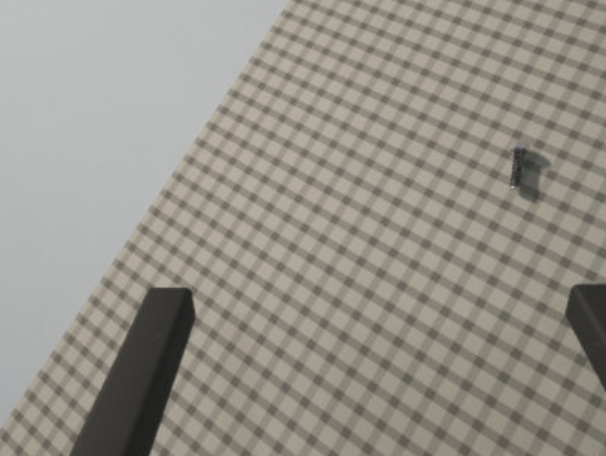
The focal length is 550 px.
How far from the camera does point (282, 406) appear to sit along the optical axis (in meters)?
0.212

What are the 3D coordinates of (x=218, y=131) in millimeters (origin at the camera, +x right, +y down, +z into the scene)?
(-39, -44, 251)

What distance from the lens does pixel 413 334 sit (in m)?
0.204

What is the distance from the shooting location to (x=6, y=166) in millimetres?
283

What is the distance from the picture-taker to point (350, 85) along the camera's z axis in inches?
9.33

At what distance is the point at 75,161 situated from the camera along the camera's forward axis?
0.890 ft

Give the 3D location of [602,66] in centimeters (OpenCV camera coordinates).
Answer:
(11.8, -6.4, 20.7)

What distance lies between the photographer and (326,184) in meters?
0.229

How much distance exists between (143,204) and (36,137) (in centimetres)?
7.8

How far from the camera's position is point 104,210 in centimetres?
25.9

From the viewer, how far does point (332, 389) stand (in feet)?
0.683
